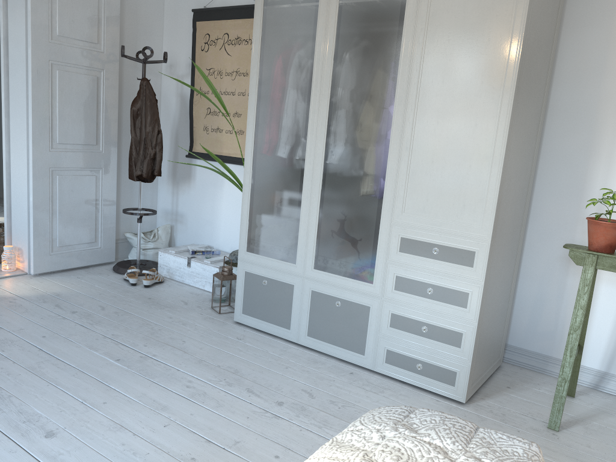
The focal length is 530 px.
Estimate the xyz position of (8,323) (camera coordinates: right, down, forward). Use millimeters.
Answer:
(-1638, 452, 2919)

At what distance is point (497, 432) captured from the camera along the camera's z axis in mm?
1075

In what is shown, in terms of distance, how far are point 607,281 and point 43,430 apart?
8.74 feet

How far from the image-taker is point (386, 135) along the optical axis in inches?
204

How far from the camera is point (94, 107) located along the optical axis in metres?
3.90

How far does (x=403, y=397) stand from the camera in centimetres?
248

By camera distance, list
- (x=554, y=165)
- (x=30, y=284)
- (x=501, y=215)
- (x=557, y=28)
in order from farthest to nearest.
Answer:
(x=30, y=284), (x=554, y=165), (x=557, y=28), (x=501, y=215)

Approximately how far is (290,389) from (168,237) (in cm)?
240

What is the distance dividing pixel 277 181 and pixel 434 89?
367 centimetres

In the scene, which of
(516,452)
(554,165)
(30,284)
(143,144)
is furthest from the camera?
(143,144)

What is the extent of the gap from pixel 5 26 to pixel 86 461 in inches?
124

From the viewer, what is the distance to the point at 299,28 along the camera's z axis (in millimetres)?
5912

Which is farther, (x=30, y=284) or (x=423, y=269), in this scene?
(x=30, y=284)

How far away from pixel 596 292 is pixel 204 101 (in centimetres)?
299

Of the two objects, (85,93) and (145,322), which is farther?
(85,93)

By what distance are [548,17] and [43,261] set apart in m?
3.48

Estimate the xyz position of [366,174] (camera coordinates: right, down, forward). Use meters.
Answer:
(0.56, -0.63, 5.05)

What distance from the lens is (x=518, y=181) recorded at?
2.53 m

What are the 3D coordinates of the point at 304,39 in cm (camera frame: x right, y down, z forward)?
(-4, -225, 596)

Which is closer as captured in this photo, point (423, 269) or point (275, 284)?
point (423, 269)

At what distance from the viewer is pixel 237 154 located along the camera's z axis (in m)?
4.01

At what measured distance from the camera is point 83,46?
3.75 m

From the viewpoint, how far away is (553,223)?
2.84 m
